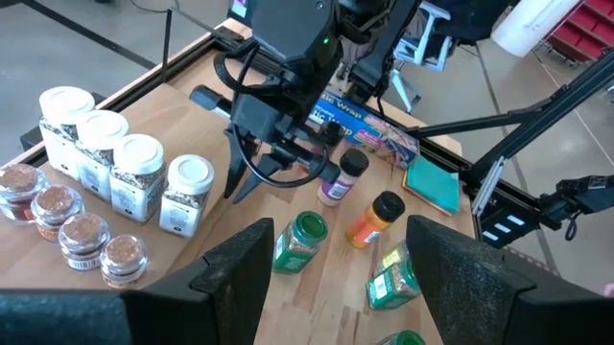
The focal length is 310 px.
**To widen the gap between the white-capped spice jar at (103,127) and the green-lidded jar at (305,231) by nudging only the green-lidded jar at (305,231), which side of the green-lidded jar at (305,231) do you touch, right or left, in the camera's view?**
left

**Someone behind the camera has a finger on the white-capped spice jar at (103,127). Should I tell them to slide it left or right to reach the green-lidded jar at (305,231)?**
right

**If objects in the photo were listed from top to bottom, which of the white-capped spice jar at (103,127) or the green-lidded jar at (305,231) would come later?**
the green-lidded jar

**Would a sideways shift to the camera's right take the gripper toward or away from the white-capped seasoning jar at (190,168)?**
away from

